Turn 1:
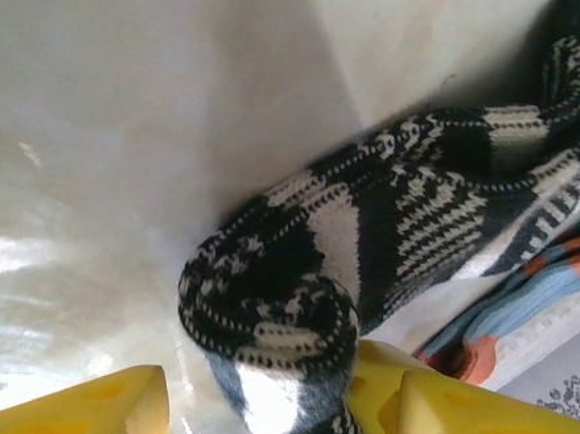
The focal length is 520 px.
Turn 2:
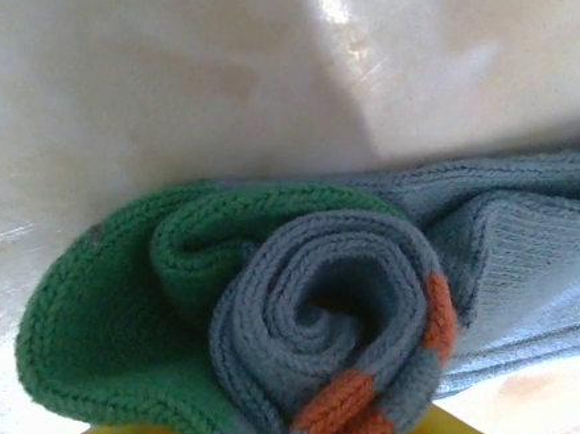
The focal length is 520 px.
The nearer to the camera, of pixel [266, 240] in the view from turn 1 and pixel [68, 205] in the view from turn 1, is pixel [68, 205] in the view from turn 1.
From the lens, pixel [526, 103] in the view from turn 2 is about 7.6 centimetres away.
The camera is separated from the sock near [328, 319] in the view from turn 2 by 7.5 centimetres.
